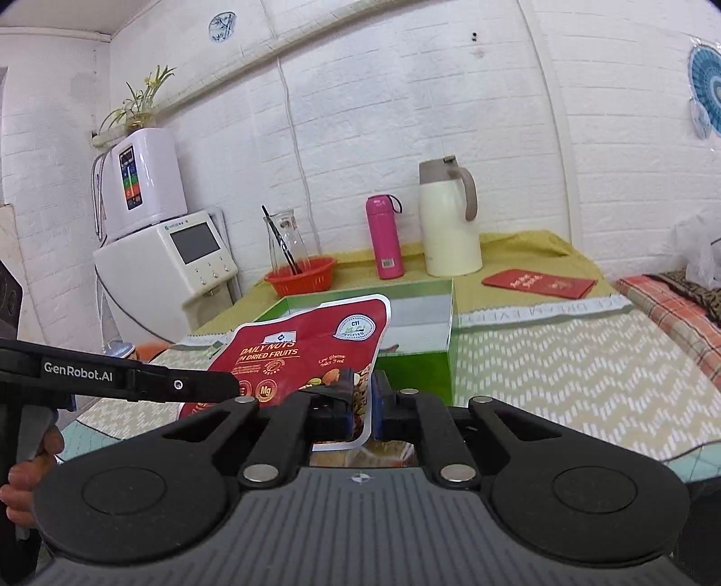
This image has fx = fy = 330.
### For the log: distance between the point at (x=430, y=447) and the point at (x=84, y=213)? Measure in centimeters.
133.1 cm.

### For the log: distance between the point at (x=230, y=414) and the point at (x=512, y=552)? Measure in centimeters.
7.2 cm.

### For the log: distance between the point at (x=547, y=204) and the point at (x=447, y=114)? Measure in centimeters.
32.8 cm.

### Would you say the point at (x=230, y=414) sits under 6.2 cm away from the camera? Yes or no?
No.

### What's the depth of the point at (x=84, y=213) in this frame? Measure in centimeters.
87.4 cm.

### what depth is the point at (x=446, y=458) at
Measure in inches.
2.4 in.

